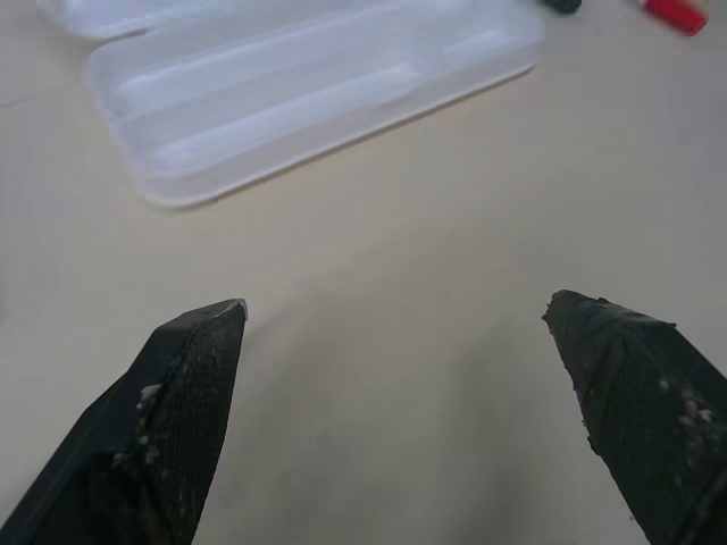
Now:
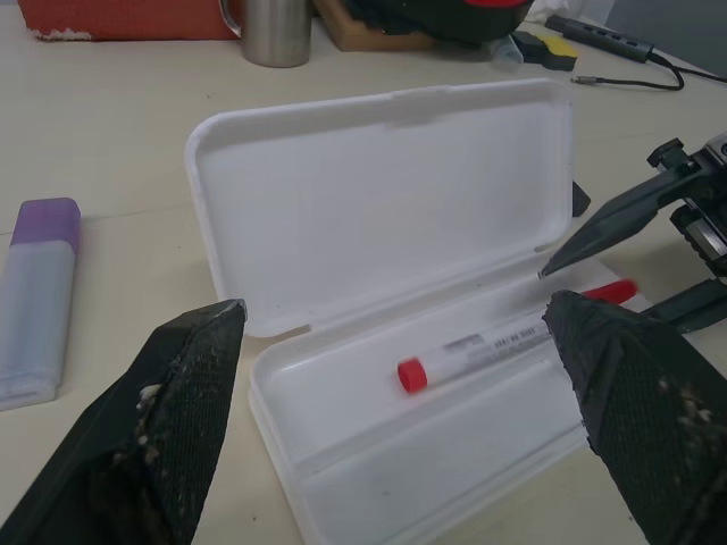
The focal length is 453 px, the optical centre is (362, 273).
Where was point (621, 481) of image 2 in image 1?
on the gripper
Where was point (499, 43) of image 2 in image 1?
out of view
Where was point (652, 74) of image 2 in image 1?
out of view
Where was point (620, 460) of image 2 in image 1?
on the gripper
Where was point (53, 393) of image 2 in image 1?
out of view
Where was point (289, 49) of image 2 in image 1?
out of view
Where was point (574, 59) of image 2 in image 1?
out of view
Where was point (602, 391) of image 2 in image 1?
on the gripper
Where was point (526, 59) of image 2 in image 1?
out of view
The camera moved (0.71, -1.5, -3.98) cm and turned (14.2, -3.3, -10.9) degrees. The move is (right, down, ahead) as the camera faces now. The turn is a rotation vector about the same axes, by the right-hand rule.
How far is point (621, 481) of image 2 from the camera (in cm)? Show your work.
In image 1: it moves with the camera, so can't triangulate
Depth ≈ 7.5 cm
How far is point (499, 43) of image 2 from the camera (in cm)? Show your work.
In image 1: out of view, so can't triangulate
Depth ≈ 53.4 cm
